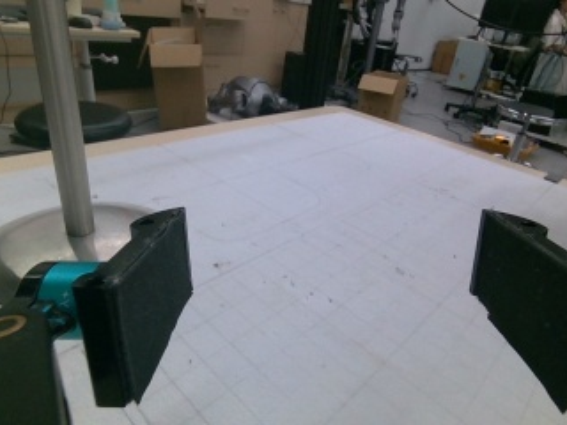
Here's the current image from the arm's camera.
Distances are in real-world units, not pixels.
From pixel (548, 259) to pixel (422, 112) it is 3987 mm.
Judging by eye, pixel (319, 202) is 403 mm from the camera.
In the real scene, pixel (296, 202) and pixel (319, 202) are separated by 25 mm, point to point.
